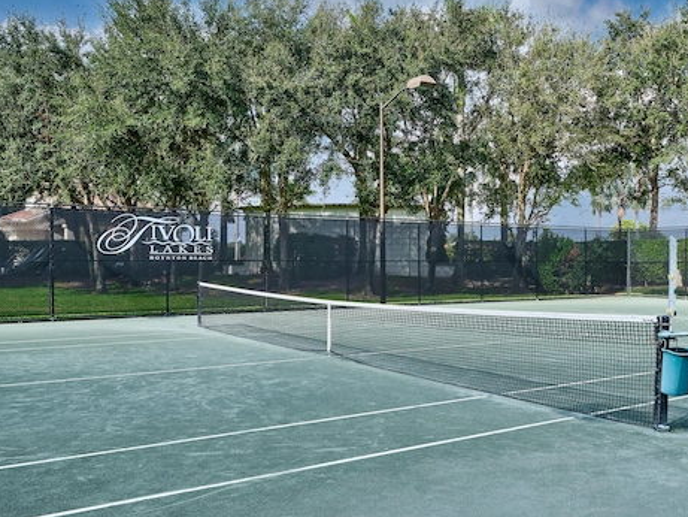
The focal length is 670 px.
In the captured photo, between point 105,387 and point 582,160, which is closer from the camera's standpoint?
point 105,387

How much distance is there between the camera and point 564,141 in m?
28.3

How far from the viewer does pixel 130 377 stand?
9.22 m

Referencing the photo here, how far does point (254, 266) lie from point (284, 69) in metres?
7.16

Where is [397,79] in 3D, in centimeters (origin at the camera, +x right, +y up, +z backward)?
(191, 632, -2359)

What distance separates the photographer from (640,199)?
3504cm

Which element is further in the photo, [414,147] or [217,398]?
[414,147]

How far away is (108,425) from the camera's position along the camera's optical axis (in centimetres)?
649

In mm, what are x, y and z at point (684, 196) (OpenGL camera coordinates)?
(17611, 3205, -33766)

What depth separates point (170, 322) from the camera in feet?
56.3

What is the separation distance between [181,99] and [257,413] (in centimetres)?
1691

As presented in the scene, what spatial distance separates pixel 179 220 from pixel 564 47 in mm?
18949

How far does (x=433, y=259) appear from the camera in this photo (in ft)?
77.7

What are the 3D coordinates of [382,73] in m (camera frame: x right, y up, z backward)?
(1.37, 6.48, -23.43)

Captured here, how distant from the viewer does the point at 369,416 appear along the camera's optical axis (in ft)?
21.8

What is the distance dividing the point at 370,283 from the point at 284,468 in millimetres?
16834

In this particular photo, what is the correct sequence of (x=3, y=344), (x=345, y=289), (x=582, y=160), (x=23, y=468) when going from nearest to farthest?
(x=23, y=468) → (x=3, y=344) → (x=345, y=289) → (x=582, y=160)

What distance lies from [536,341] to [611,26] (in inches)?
1278

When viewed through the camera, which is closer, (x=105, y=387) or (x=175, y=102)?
(x=105, y=387)

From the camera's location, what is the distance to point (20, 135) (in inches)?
940

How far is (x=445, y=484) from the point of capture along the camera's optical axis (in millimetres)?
4607

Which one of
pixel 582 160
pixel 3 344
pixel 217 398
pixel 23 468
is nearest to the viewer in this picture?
pixel 23 468

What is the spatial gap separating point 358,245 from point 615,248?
14.7m
